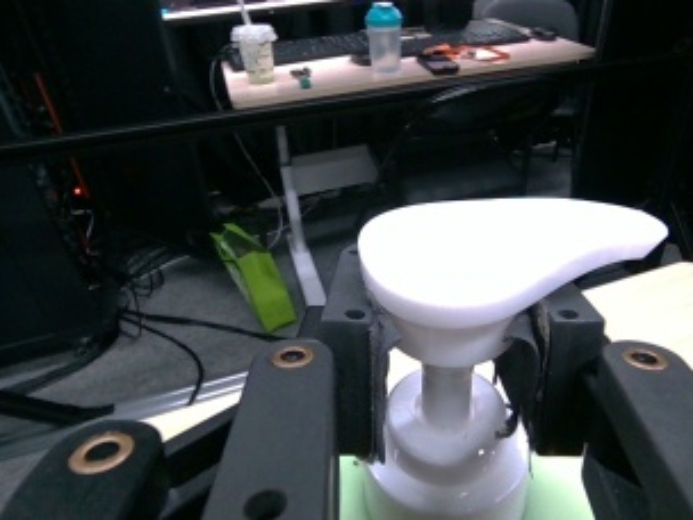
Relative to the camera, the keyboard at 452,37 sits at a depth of 148 centimeters.
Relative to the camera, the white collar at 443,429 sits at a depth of 11 centimeters.
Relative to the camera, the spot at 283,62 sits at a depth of 138 centimeters.
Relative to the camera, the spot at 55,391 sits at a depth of 147 centimeters.
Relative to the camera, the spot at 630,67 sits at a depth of 116 centimeters.
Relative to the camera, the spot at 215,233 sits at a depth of 151 centimeters.
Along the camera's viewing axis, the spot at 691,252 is 139 centimeters out.
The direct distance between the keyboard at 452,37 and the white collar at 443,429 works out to 158 centimeters.
